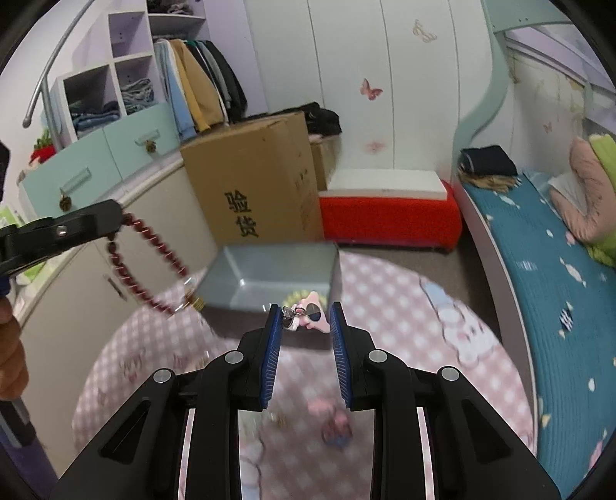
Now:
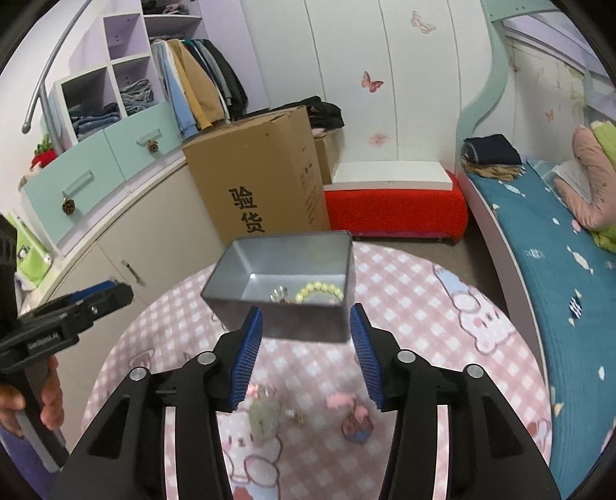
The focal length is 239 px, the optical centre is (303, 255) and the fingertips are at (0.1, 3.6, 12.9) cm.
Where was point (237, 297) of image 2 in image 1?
[226, 302]
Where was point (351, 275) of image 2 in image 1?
[337, 285]
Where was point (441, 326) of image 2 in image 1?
[424, 337]
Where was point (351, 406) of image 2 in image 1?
[332, 412]
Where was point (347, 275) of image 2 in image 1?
[332, 285]
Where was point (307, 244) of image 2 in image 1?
[295, 253]
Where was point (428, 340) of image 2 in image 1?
[410, 351]
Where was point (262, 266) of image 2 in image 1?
[251, 273]
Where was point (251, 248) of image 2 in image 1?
[241, 255]
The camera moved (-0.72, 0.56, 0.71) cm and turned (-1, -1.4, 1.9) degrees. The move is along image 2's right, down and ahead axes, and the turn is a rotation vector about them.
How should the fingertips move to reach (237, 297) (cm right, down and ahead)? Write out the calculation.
In image 1: (226, 302)
Lens distortion: small
Without the rotation = (226, 302) rotated by (1, 1.4, -1.9) degrees = (234, 300)
Parallax in x = 234 - 237 = -3 px, too small to triangulate
Depth by eye ≈ 28.9 cm
Right of the camera ≈ -8.3 cm
Down from the camera ≈ 5.2 cm
From the fingertips = (right, down, depth) - fingertips = (-8.3, 5.2, 28.9) - (0.1, 3.6, 12.9) = (-8.4, 1.6, 16.0) cm
Is that point where the fingertips would close? no
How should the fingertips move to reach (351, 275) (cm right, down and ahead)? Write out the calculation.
In image 1: (337, 285)
Lens distortion: small
Without the rotation = (337, 285) rotated by (1, 1.4, -1.9) degrees = (344, 280)
Parallax in x = 344 - 351 = -7 px, too small to triangulate
Depth by eye ≈ 22.4 cm
Right of the camera = (x - centre x) * depth / focal length = (351 - 303) * 22.4 / 239 = 4.5 cm
Down from the camera = (y - centre y) * depth / focal length = (275 - 255) * 22.4 / 239 = 1.9 cm
From the fingertips = (right, down, depth) - fingertips = (4.5, 1.9, 22.4) - (0.1, 3.6, 12.9) = (4.4, -1.7, 9.5) cm
Is that point where the fingertips would close? no
